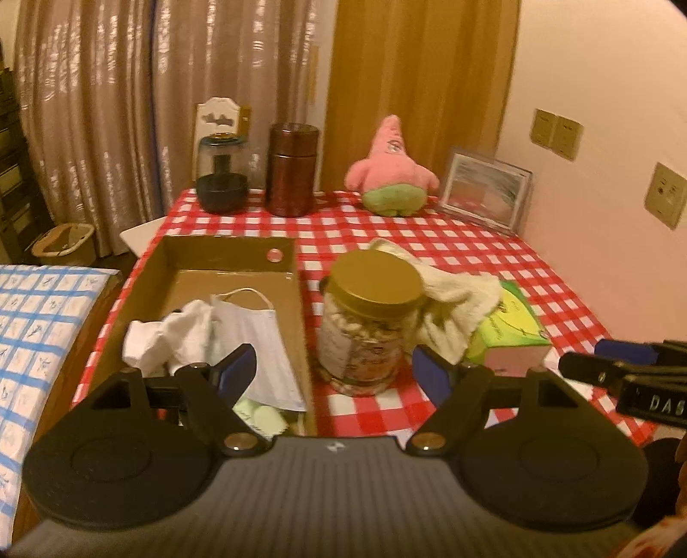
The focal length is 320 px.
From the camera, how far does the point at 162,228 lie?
1.918ft

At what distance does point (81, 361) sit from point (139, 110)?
1.229m

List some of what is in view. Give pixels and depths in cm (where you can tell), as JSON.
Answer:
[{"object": "dark glass jar", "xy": [221, 176]}, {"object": "brown canister", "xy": [292, 172], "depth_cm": 63.9}, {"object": "cardboard box", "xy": [232, 253], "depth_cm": 48.2}, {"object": "pink star plush", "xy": [393, 172], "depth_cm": 66.8}, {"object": "face mask", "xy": [258, 344]}, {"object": "white cloth", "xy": [172, 335], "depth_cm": 27.0}]

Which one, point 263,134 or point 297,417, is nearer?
point 297,417

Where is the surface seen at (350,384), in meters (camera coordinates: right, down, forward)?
(0.016, 0.122, 0.331)

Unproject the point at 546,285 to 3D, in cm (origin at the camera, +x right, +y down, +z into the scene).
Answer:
(43.5, 2.8, 55.8)

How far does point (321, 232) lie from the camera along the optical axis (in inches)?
25.23

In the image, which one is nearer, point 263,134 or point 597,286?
point 597,286

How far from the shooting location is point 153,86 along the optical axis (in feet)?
4.040

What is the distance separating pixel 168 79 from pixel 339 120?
1135 millimetres

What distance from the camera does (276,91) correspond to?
4.412 ft

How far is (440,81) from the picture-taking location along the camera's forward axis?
2.248 ft

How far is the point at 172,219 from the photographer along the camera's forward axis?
617 mm

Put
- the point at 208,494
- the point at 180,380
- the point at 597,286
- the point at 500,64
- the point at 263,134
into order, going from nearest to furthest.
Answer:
the point at 208,494
the point at 180,380
the point at 597,286
the point at 500,64
the point at 263,134

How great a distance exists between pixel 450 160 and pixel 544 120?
10.87 inches

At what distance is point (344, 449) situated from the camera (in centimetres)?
5.5

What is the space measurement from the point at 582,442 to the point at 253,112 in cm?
164.9

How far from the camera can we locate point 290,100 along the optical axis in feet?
4.675
